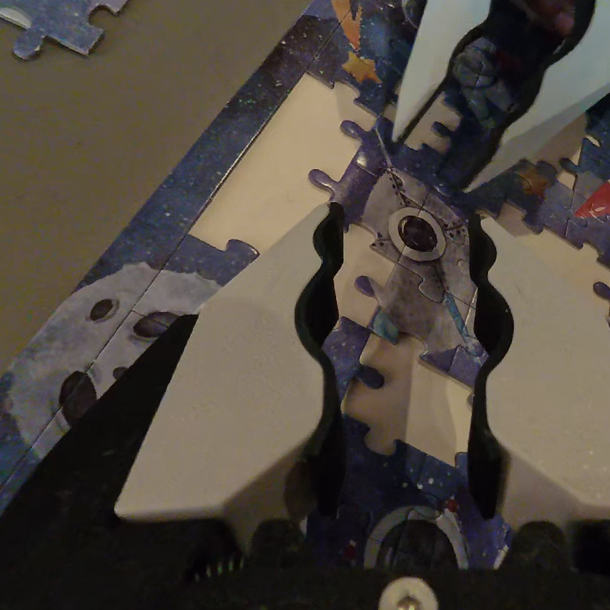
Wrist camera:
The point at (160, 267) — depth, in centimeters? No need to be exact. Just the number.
15
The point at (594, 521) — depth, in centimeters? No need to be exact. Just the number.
6
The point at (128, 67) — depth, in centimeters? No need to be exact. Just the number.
17
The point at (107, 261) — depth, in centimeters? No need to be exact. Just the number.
15
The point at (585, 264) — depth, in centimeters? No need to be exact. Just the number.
20
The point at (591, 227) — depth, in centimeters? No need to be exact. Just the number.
20
